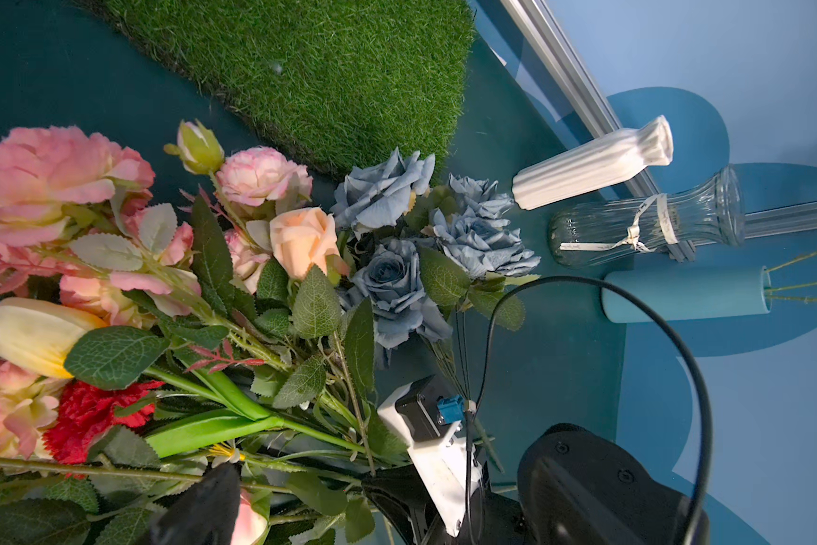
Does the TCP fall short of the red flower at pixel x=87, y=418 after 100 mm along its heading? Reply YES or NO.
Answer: NO.
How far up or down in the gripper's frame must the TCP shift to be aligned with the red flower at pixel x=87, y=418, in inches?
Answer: Down 1.7 in.
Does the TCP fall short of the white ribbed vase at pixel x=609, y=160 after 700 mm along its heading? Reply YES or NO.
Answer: NO.
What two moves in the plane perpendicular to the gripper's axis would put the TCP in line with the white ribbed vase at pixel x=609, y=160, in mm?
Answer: Right 270 mm, up 42 mm.
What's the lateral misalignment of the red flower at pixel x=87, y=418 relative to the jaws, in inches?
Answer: Left 6.1 in.
